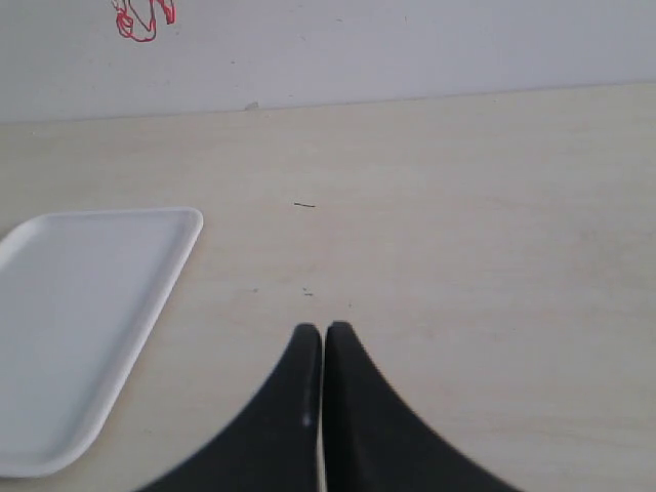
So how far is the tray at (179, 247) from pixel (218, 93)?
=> 30.9 cm
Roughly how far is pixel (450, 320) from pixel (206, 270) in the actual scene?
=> 20.2 cm
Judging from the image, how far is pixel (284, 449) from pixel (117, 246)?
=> 44.1 cm
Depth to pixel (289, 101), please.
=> 67.8 cm
